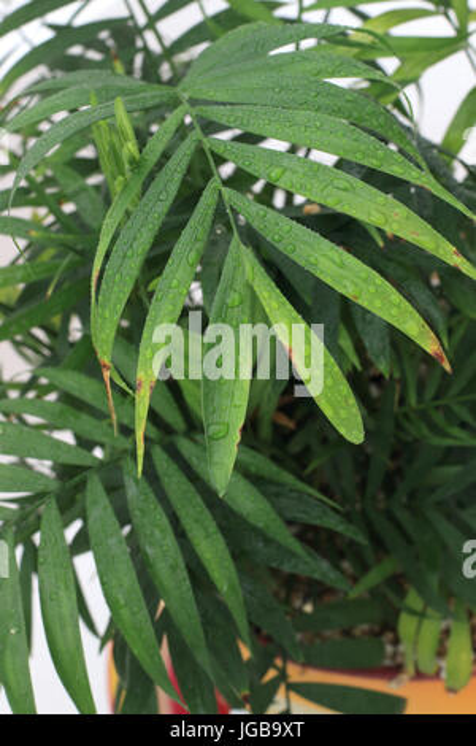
Prompt: what is distance of the green leaflet seen at column 170, row 300 to the camera
Options: 0.286 meters | 0.709 meters | 0.182 meters | 0.451 meters
Response: 0.451 meters

Prompt: Next: overall length of the green leaflet seen at column 170, row 300.
Options: 0.110 meters | 0.227 meters
Response: 0.110 meters

